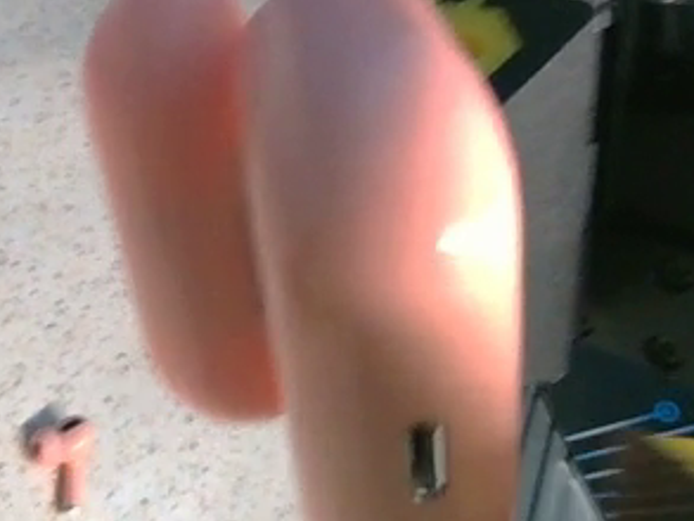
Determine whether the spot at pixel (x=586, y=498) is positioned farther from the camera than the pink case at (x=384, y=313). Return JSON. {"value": true}
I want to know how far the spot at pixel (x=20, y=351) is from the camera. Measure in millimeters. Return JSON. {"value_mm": 328}
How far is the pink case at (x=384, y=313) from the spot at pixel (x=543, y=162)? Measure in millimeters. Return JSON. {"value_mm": 60}
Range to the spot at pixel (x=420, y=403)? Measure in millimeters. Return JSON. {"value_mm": 86}
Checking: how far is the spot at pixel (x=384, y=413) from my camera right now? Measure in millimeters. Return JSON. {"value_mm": 86}
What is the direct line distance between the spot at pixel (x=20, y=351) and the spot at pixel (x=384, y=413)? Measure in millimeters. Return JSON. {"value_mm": 271}
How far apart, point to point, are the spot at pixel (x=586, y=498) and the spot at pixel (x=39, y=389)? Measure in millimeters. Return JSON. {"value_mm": 576}
